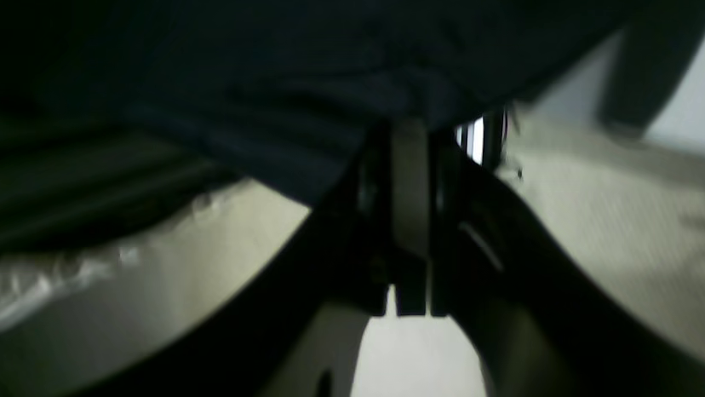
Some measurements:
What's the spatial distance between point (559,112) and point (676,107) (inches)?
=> approx 1.6 in
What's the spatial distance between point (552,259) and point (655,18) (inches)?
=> approx 5.1 in
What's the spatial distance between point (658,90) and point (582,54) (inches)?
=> approx 1.2 in
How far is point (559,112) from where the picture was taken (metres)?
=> 0.172 m or so.
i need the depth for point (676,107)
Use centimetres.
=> Close to 15.3 cm.
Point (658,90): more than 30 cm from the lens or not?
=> No.
